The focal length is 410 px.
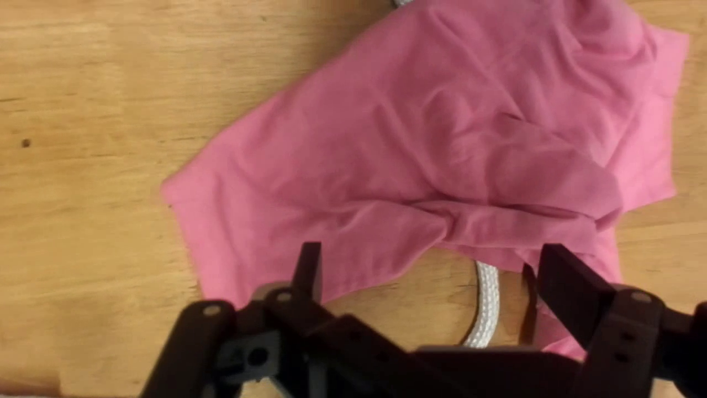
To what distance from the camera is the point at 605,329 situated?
0.308 ft

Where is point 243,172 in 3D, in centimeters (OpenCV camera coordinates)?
(-6.7, -1.8, 24.6)

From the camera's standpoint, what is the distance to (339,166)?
0.252 metres

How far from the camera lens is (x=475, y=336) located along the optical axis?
288mm

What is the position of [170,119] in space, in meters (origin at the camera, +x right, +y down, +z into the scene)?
(-0.107, -0.048, 0.235)

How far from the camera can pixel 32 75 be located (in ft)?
0.729

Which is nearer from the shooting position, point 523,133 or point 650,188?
point 523,133

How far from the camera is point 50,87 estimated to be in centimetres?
22.4

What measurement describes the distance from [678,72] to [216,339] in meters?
0.325

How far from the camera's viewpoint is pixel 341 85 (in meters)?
0.242

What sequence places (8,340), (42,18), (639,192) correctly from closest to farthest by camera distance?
(42,18), (8,340), (639,192)

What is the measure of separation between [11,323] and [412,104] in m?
0.278

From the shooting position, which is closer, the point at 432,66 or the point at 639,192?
the point at 432,66

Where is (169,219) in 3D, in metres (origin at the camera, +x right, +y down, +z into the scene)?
(-0.113, 0.011, 0.246)

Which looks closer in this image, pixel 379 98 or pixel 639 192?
pixel 379 98

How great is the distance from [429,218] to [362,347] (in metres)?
0.173

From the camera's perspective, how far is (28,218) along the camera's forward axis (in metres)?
0.236

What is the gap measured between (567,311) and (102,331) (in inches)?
10.28

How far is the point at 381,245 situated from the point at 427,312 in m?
0.062

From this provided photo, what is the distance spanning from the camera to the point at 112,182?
0.237 m

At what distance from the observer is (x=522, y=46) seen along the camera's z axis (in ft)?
0.830

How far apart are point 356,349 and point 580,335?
0.086 meters

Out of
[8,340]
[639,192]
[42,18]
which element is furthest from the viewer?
[639,192]
